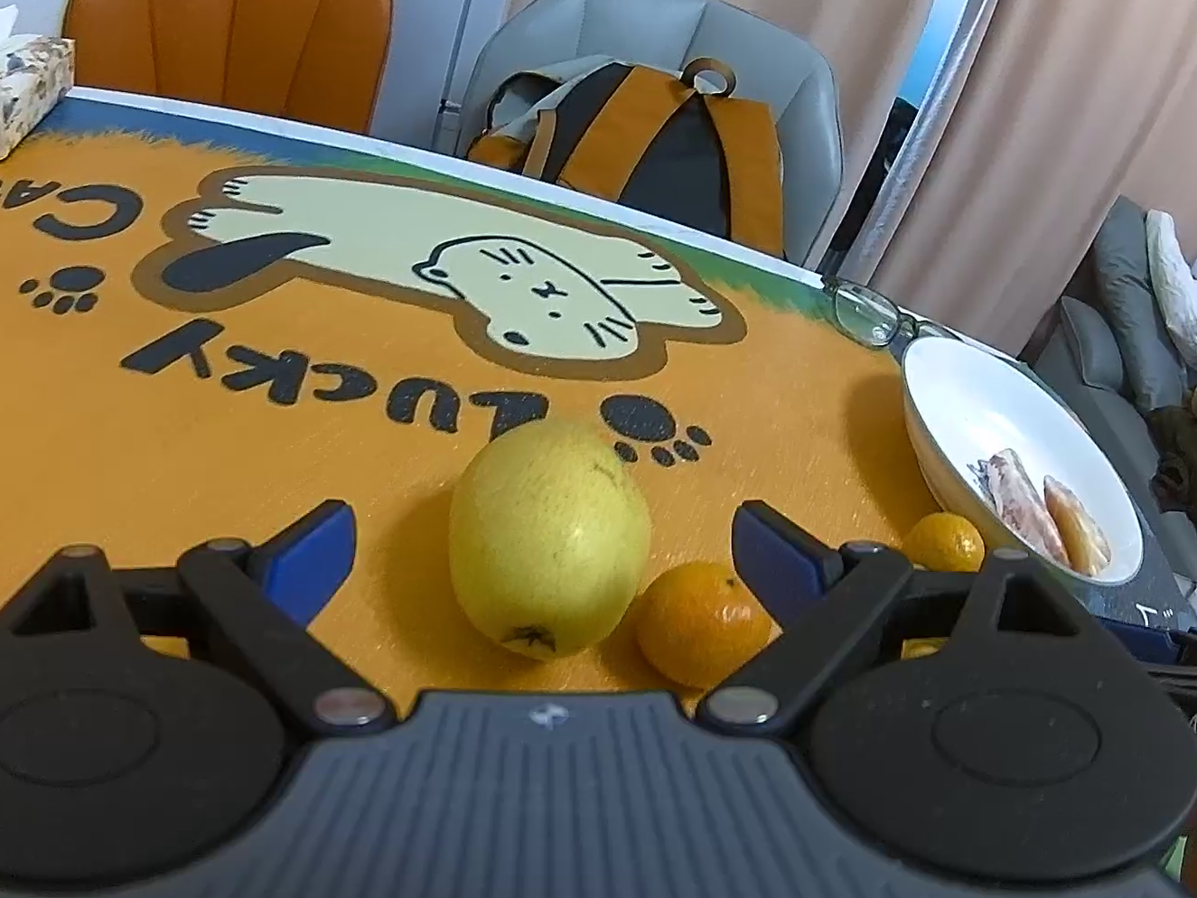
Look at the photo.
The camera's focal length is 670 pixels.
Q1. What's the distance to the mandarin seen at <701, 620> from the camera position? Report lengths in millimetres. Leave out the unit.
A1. 186

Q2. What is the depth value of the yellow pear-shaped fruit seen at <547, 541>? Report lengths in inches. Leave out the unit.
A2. 6.7

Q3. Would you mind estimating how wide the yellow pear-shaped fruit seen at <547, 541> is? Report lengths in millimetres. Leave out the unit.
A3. 61

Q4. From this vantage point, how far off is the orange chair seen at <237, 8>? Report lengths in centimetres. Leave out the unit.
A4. 80.7

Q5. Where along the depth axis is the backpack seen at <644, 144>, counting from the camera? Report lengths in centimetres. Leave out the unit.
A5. 70.2

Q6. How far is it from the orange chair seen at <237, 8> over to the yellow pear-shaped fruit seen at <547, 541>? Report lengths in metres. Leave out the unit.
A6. 0.950

